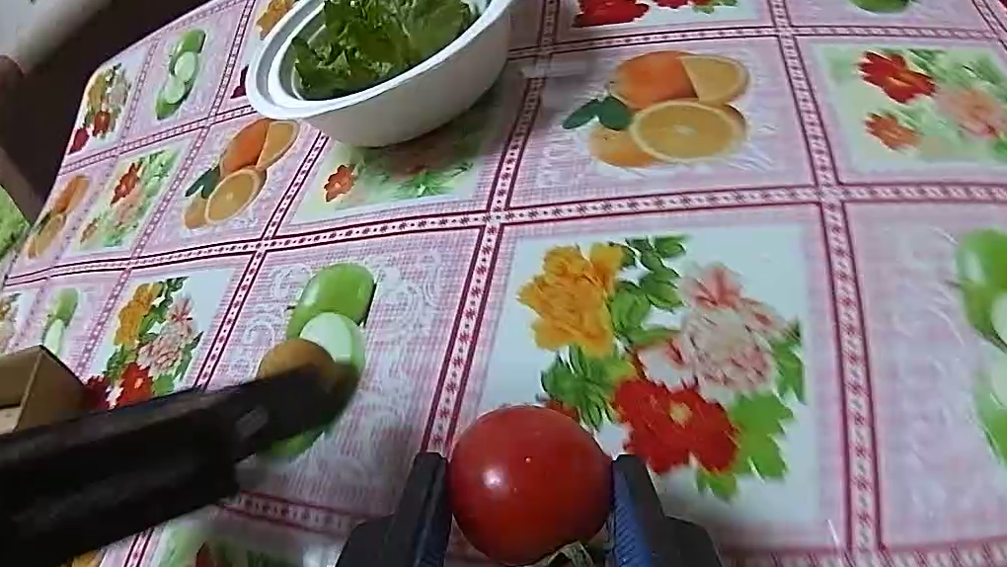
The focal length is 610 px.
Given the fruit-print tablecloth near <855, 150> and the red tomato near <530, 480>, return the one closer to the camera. Looks like the red tomato.
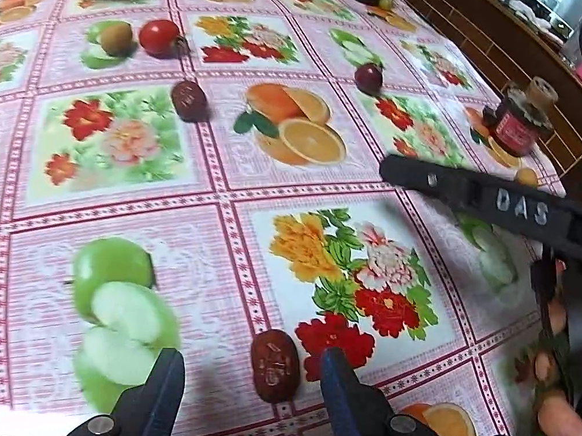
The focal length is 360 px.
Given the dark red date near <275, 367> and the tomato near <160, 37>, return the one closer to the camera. Looks like the dark red date.
